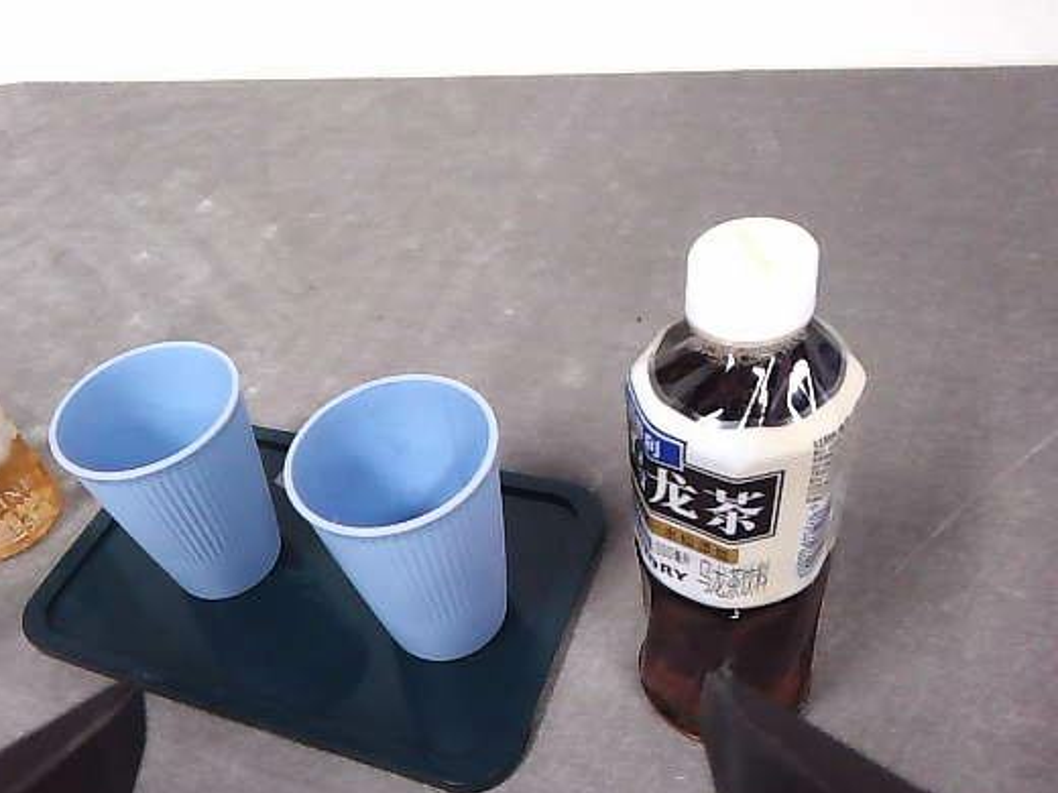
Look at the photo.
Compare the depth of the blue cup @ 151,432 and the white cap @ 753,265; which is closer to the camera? white cap
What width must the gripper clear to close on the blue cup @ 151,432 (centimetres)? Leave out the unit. 7.3
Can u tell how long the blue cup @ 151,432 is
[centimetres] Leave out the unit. 11.8
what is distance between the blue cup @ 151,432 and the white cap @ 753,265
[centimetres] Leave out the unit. 29.3
